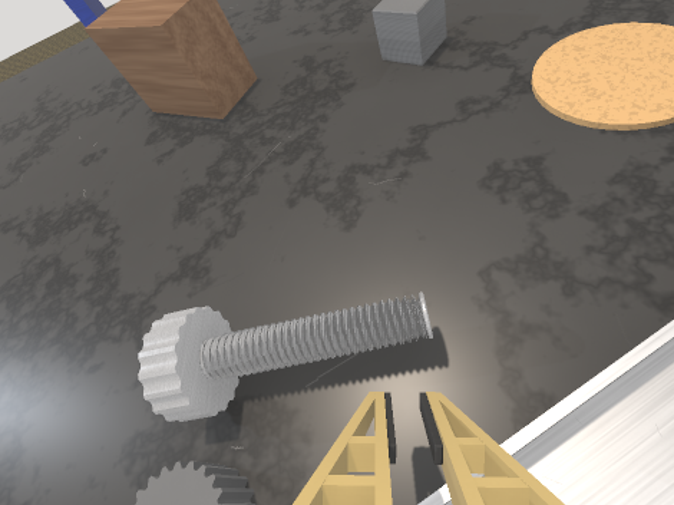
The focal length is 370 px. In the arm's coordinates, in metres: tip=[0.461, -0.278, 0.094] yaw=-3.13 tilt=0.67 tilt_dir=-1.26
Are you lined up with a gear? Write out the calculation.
Gear: at (197, 504)
Going straight down, the gripper lands at: (420, 421)
Offset right in the image ≈ -0.080 m
Offset up in the image ≈ -0.030 m
Image right, in the arm's axes = (cos(yaw), sin(yaw)) = (cos(-3.13), sin(-3.13)) = (-1.000, -0.012)
Image up, in the arm's axes = (-sin(yaw), cos(yaw)) = (0.012, -1.000)
Move = offset right × image right + offset up × image up = -0.080 × (-1.000, -0.012) + (-0.030) × (0.012, -1.000) = (0.080, 0.031) m
Target = tip + move = (0.461, -0.278) + (0.080, 0.031) = (0.541, -0.247) m
Length of the move = √(0.080² + 0.031²) = 0.086 m
Lined up (within 0.02 m)? 0.086 ≥ 0.02, so no
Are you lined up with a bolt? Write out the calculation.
Bolt: at (205, 359)
Going straight down, the gripper lands at: (420, 421)
Offset right in the image ≈ -0.086 m
Offset up in the image ≈ 0.021 m
Image right, in the arm's axes = (cos(yaw), sin(yaw)) = (cos(-3.13), sin(-3.13)) = (-1.000, -0.012)
Image up, in the arm's axes = (-sin(yaw), cos(yaw)) = (0.012, -1.000)
Move = offset right × image right + offset up × image up = -0.086 × (-1.000, -0.012) + 0.021 × (0.012, -1.000) = (0.086, -0.020) m
Target = tip + move = (0.461, -0.278) + (0.086, -0.020) = (0.547, -0.298) m
Length of the move = √(0.086² + (-0.020)²) = 0.088 m
Lined up (within 0.02 m)? 0.088 ≥ 0.02, so no
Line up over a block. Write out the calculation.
Block: at (410, 25)
Going straight down, the gripper lands at: (420, 421)
Offset right in the image ≈ 0.012 m, after correcting for the viewing angle (in raw pixels, the point is left of the landing spot)
Offset up in the image ≈ 0.258 m
Image right, in the arm's axes = (cos(yaw), sin(yaw)) = (cos(-3.13), sin(-3.13)) = (-1.000, -0.012)
Image up, in the arm's axes = (-sin(yaw), cos(yaw)) = (0.012, -1.000)
Move = offset right × image right + offset up × image up = 0.012 × (-1.000, -0.012) + 0.258 × (0.012, -1.000) = (-0.009, -0.258) m
Target = tip + move = (0.461, -0.278) + (-0.009, -0.258) = (0.452, -0.536) m
Length of the move = √((-0.009)² + (-0.258)²) = 0.258 m
Already lined up (within 0.02 m)? 0.258 ≥ 0.02, so no
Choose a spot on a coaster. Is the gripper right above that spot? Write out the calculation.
Coaster: at (628, 76)
Going straight down, the gripper lands at: (420, 421)
Offset right in the image ≈ 0.136 m
Offset up in the image ≈ 0.187 m
Image right, in the arm's axes = (cos(yaw), sin(yaw)) = (cos(-3.13), sin(-3.13)) = (-1.000, -0.012)
Image up, in the arm's axes = (-sin(yaw), cos(yaw)) = (0.012, -1.000)
Move = offset right × image right + offset up × image up = 0.136 × (-1.000, -0.012) + 0.187 × (0.012, -1.000) = (-0.134, -0.189) m
Target = tip + move = (0.461, -0.278) + (-0.134, -0.189) = (0.327, -0.467) m
Length of the move = √((-0.134)² + (-0.189)²) = 0.232 m
Lined up (within 0.02 m)? 0.232 ≥ 0.02, so no
